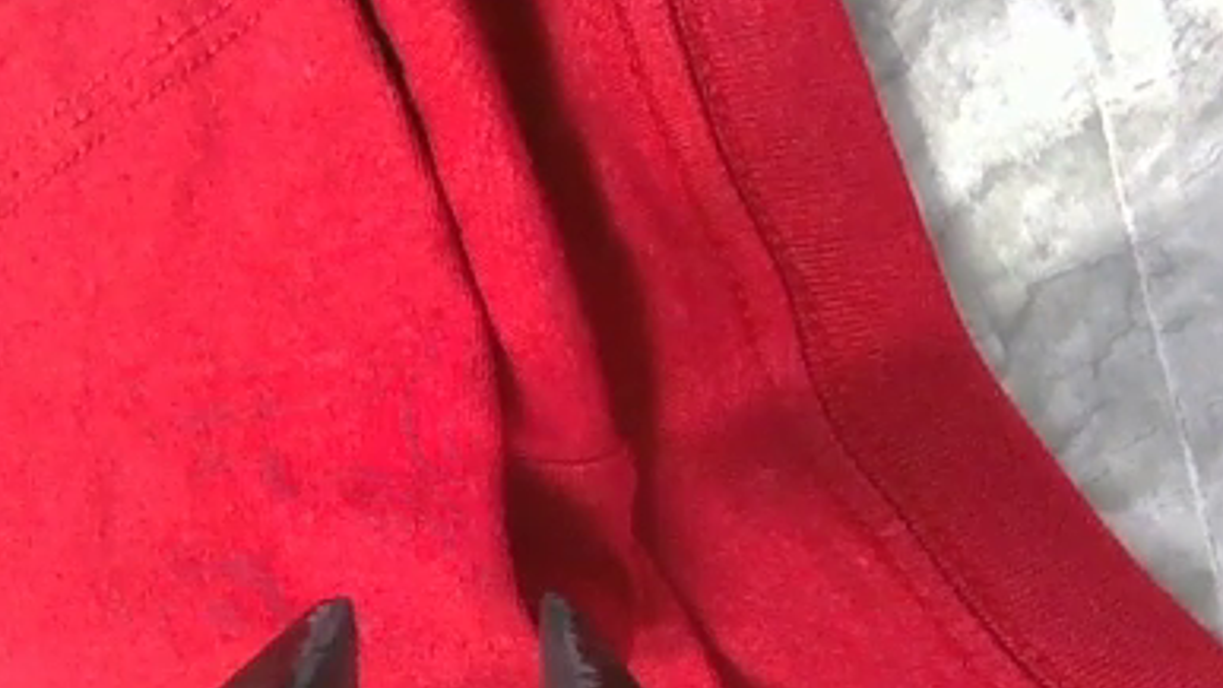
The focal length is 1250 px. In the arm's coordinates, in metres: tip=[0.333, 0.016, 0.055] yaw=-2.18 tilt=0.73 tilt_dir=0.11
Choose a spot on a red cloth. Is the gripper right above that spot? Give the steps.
Red cloth: pixel (403, 223)
Spot straight below the gripper: (585, 530)
Offset right in the picture ≈ -0.028 m
Offset up in the picture ≈ 0.043 m
Picture right, in the arm's axes = (cos(yaw), sin(yaw)) = (cos(-2.18), sin(-2.18)) = (-0.572, -0.820)
Picture up, in the arm's axes = (-sin(yaw), cos(yaw)) = (0.820, -0.572)
Move = offset right × picture right + offset up × picture up = -0.028 × (-0.572, -0.820) + 0.043 × (0.820, -0.572) = (0.051, -0.002) m
Target = tip + move = (0.333, 0.016) + (0.051, -0.002) = (0.384, 0.014) m
Length of the move = √(0.051² + (-0.002)²) = 0.051 m
Lined up (within 0.02 m)? 0.051 ≥ 0.02, so no
